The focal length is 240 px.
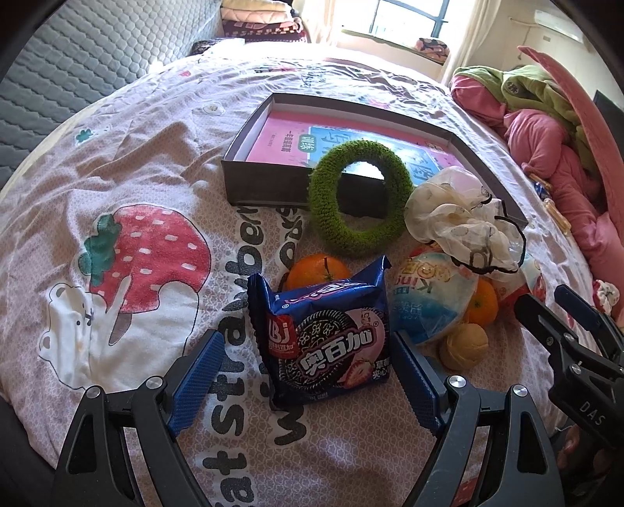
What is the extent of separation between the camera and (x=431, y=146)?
306 mm

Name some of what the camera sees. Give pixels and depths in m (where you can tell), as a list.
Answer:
- dark shallow box [265,187]: 0.171 m
- blue cookie packet [324,339]: 0.097 m
- small tan walnut-like ball [466,345]: 0.113 m
- green fuzzy ring [359,199]

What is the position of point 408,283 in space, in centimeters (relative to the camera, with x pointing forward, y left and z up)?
(12.0, -5.3, -0.8)

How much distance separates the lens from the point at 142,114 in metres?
0.261

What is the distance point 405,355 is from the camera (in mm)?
91

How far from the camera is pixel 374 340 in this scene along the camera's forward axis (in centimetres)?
10.3

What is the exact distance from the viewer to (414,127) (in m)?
0.314

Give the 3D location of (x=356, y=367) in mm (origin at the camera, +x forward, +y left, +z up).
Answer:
(103, -22, -46)

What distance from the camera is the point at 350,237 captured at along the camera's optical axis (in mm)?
144

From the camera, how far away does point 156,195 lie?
0.552 ft

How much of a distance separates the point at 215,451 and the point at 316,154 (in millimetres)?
260

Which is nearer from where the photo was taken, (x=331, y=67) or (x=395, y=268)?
(x=395, y=268)

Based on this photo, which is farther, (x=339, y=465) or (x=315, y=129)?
(x=315, y=129)

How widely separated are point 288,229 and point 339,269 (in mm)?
54

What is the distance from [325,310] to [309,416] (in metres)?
0.058

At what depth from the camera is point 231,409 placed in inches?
3.94

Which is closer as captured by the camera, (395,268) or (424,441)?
(424,441)

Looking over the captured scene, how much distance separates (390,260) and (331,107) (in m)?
0.276
